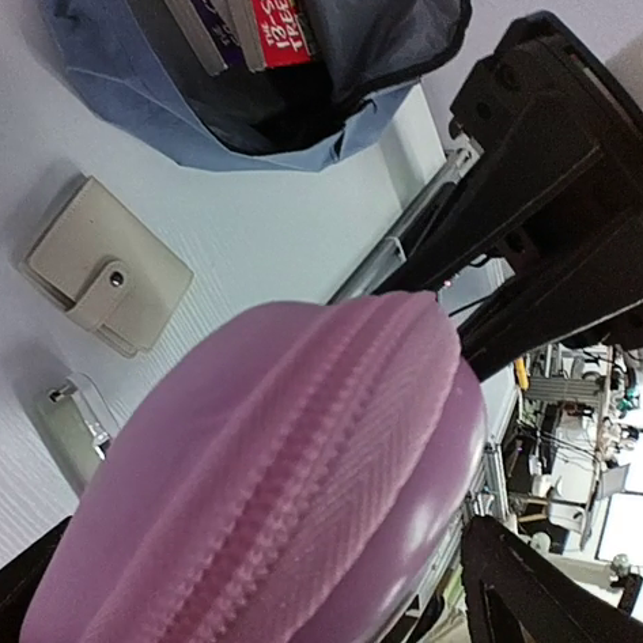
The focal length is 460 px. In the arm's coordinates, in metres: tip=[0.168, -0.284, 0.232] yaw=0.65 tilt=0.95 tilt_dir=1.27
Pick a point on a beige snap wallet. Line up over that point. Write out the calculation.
Beige snap wallet: pixel (95, 261)
Where the gripper would land: (6, 407)
Error right in the picture ≈ 0.053 m
Error up in the picture ≈ 0.091 m
Picture right, in the arm's axes = (cos(yaw), sin(yaw)) = (cos(0.65), sin(0.65)) = (0.796, 0.605)
Picture up, in the arm's axes = (-sin(yaw), cos(yaw)) = (-0.605, 0.796)
Move = error right · picture right + error up · picture up = 0.053 · (0.796, 0.605) + 0.091 · (-0.605, 0.796) = (-0.013, 0.105) m
New position = tip + move = (0.168, -0.284) + (-0.013, 0.105) = (0.155, -0.179) m
Length of the move = √((-0.013)² + 0.105²) = 0.106 m
Lined up already (within 0.02 m)? 0.106 ≥ 0.02, so no
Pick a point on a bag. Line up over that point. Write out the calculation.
Bag: pixel (306, 116)
Where the gripper would land: (6, 407)
Error right in the picture ≈ 0.222 m
Error up in the picture ≈ 0.236 m
Picture right, in the arm's axes = (cos(yaw), sin(yaw)) = (cos(0.65), sin(0.65)) = (0.796, 0.605)
Picture up, in the arm's axes = (-sin(yaw), cos(yaw)) = (-0.605, 0.796)
Move = error right · picture right + error up · picture up = 0.222 · (0.796, 0.605) + 0.236 · (-0.605, 0.796) = (0.034, 0.322) m
New position = tip + move = (0.168, -0.284) + (0.034, 0.322) = (0.202, 0.038) m
Length of the move = √(0.034² + 0.322²) = 0.324 m
Lined up already (within 0.02 m)? 0.324 ≥ 0.02, so no
